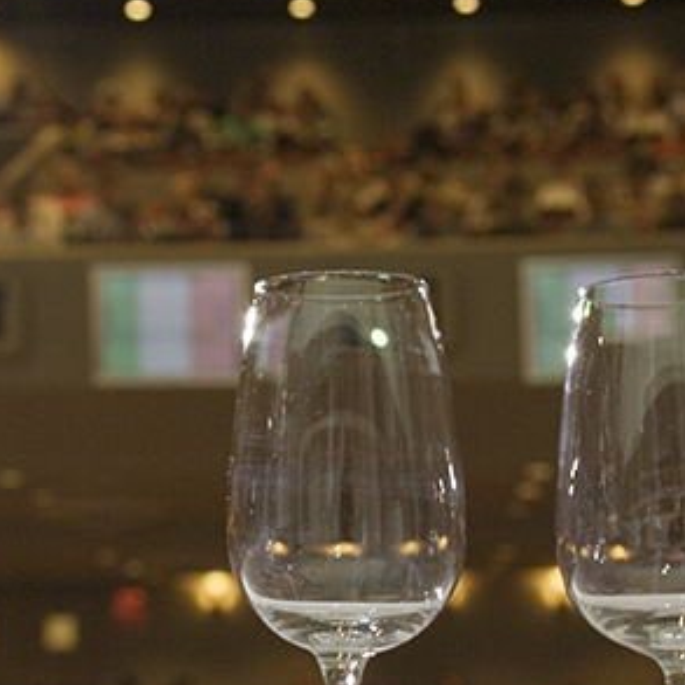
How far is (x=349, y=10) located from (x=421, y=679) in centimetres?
541

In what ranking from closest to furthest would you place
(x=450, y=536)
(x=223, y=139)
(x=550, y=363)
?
1. (x=450, y=536)
2. (x=550, y=363)
3. (x=223, y=139)

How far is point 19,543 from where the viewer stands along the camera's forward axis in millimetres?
13030

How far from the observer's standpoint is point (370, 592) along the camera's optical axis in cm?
82

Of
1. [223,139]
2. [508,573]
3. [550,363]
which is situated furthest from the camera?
[508,573]

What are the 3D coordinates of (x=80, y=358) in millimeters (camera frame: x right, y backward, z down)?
(-1363, -8958, 85)

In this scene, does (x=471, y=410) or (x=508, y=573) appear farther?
(x=508, y=573)

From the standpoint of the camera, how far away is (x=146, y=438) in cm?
958

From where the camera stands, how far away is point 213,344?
901 cm

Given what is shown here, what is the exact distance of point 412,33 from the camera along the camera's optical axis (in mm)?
12720

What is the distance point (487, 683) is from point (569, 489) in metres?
13.7

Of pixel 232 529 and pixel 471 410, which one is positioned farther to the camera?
pixel 471 410

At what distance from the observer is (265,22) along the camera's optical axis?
12764 millimetres

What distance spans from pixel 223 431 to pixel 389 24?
174 inches

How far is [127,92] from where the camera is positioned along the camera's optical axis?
12.6 metres

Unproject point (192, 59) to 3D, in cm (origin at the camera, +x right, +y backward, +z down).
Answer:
(-110, -1267, -209)

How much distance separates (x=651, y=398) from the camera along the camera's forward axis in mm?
863

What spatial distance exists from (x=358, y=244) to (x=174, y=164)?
1976mm

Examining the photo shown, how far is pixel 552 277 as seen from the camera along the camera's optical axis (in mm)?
8986

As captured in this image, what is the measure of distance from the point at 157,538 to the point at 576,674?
149 inches

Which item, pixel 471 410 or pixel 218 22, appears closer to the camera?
pixel 471 410

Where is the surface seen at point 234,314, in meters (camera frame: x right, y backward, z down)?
(-0.56, -8.91, -0.15)

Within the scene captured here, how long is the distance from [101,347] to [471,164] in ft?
9.39
